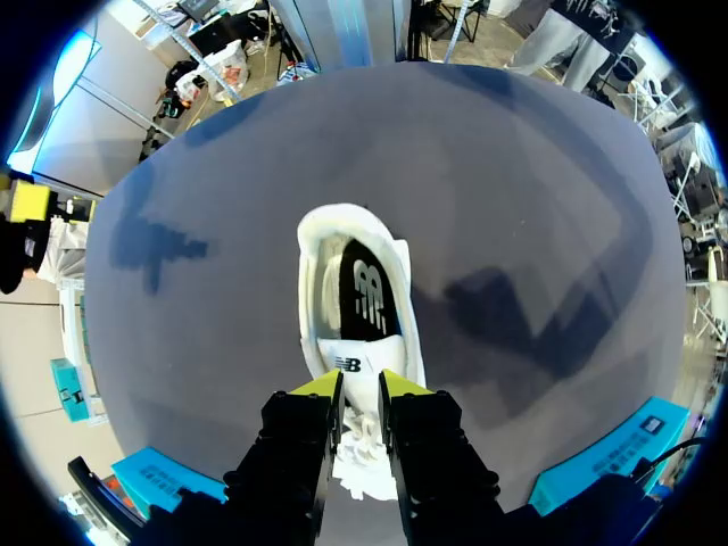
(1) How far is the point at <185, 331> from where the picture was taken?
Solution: Roughly 26.6 centimetres
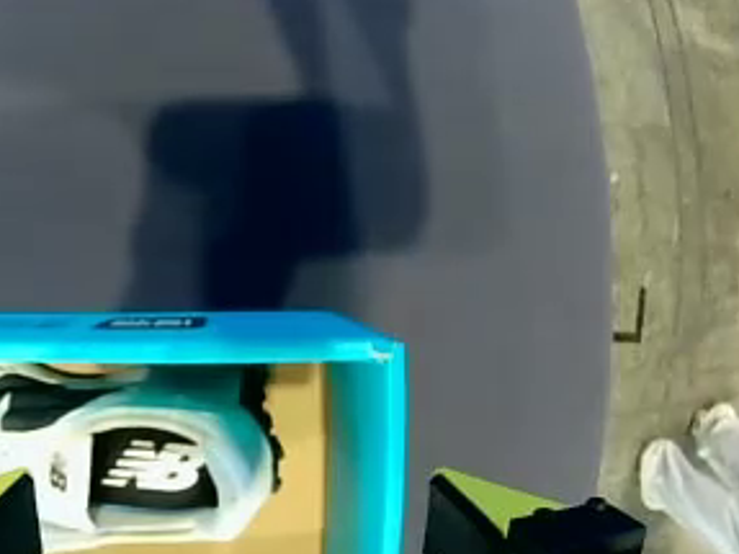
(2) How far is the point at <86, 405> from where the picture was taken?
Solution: Roughly 24.2 centimetres
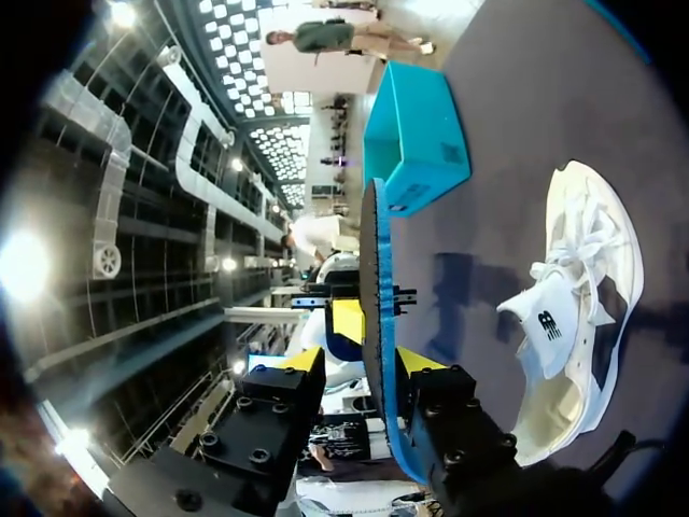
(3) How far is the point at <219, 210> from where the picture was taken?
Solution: Roughly 525.7 centimetres
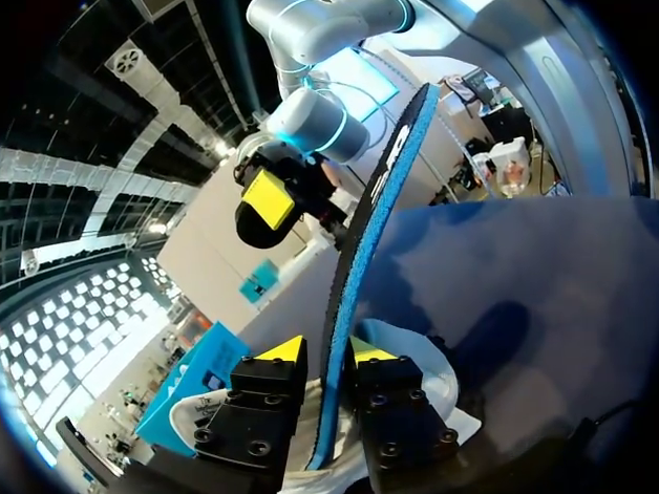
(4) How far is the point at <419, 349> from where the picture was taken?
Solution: Roughly 11.3 centimetres
